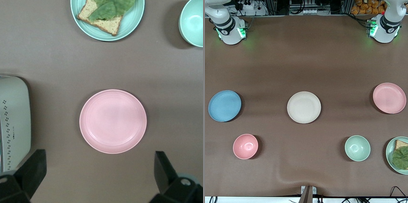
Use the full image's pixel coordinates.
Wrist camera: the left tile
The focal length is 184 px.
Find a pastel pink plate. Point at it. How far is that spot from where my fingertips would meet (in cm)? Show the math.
Where the fingertips would meet: pixel (100, 160), depth ~ 16.4 cm
Pastel pink plate: pixel (113, 120), depth ~ 56.2 cm
Forward = object depth - fingertip depth = 56.2 - 16.4 = 39.8 cm
Right of the fingertips ~ 1.2 cm
Down from the fingertips ~ 2.9 cm
Total distance = sqrt(forward**2 + right**2 + down**2) = sqrt(39.8**2 + 1.2**2 + 2.9**2) = 39.9 cm
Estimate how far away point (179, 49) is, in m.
0.540
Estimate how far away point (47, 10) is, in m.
0.512
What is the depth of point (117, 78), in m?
0.548
